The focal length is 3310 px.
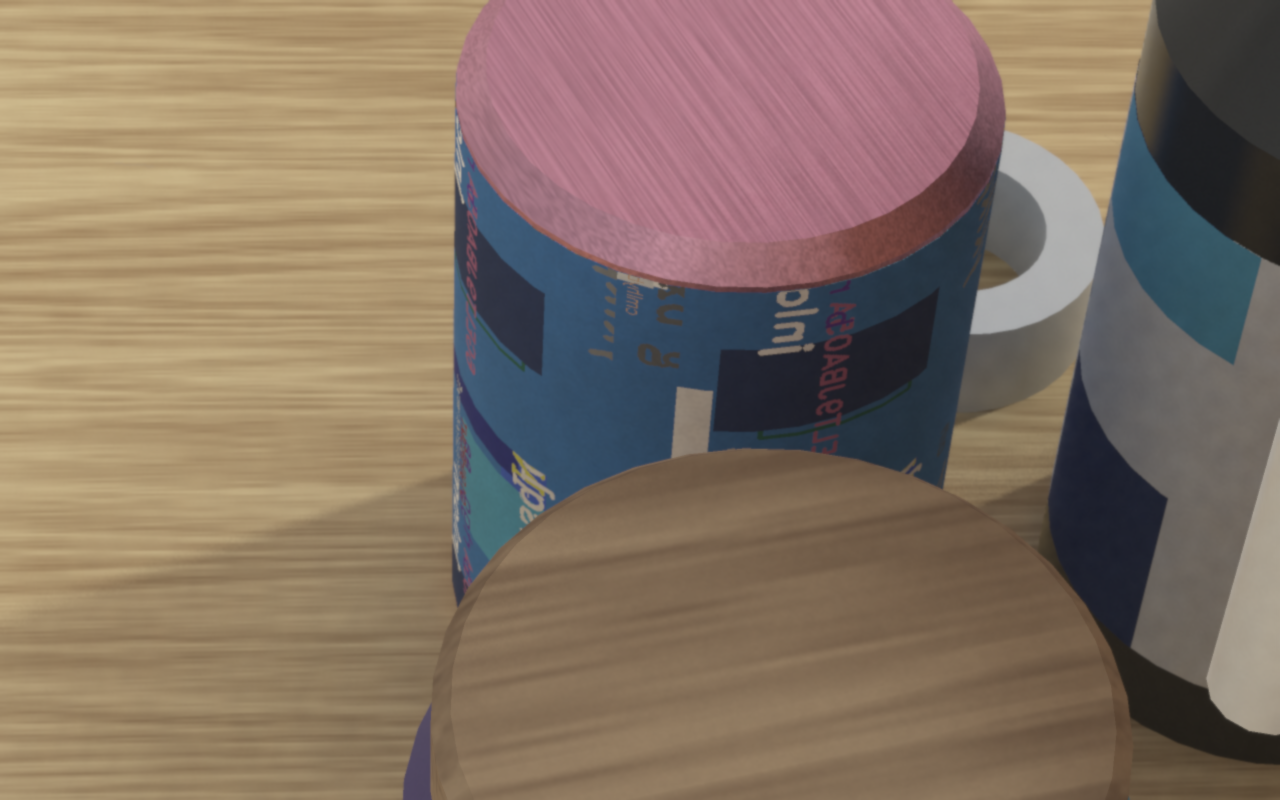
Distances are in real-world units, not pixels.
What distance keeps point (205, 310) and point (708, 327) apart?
0.515ft

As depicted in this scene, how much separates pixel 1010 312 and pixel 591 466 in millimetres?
114

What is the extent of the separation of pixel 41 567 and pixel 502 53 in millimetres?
131

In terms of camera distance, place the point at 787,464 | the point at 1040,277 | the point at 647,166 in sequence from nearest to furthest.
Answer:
1. the point at 787,464
2. the point at 647,166
3. the point at 1040,277

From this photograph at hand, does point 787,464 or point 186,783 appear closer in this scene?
point 787,464

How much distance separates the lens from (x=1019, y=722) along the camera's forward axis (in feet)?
1.090

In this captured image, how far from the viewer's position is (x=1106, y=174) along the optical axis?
59.1cm

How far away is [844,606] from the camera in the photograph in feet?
1.120

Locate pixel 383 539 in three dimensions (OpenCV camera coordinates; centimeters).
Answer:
(-4.1, 2.2, 52.6)

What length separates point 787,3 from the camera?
1.478 ft

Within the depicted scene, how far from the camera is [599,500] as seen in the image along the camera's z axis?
350 mm

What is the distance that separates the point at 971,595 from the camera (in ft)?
1.126

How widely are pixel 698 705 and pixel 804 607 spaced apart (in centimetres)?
1.7

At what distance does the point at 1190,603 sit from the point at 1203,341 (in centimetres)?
5.1

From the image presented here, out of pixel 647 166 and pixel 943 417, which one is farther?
pixel 943 417

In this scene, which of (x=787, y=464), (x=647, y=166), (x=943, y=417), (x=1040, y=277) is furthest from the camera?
(x=1040, y=277)

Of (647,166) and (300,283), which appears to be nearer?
(647,166)

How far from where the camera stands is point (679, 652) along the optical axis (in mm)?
336

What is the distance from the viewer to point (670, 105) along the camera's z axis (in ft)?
1.430

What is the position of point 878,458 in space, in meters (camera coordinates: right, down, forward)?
(0.033, 0.008, 0.455)

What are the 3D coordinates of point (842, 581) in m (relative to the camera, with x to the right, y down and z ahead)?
(0.021, 0.019, 0.344)

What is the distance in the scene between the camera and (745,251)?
1.375 ft
